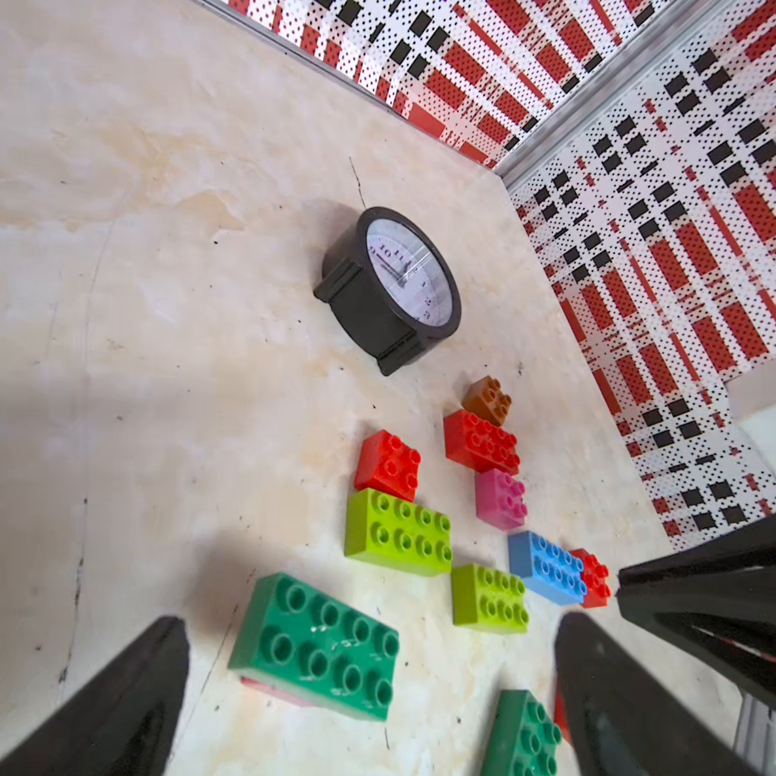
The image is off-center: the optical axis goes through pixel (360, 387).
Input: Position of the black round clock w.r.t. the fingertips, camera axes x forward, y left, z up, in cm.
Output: (19.4, -0.6, 9.9)
